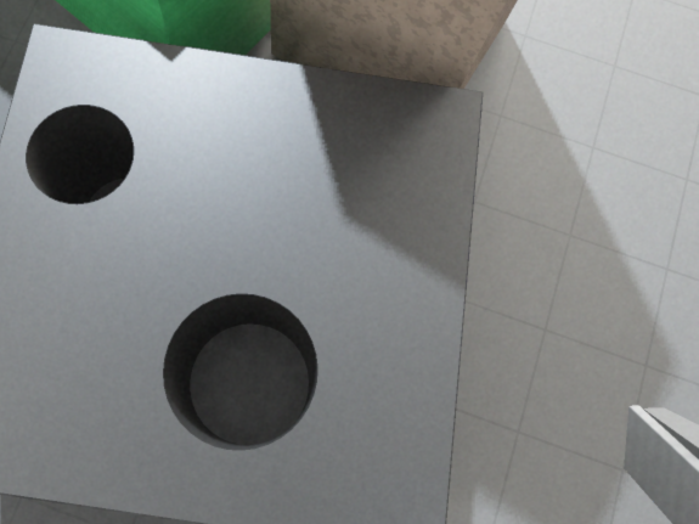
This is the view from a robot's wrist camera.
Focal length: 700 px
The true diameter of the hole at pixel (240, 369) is 4.0 cm.
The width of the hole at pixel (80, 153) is 3.0 cm.
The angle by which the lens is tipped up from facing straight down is 14 deg.
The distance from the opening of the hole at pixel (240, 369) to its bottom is 5.8 cm.
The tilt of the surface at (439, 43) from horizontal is 90 deg.
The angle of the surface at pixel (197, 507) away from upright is 90 deg.
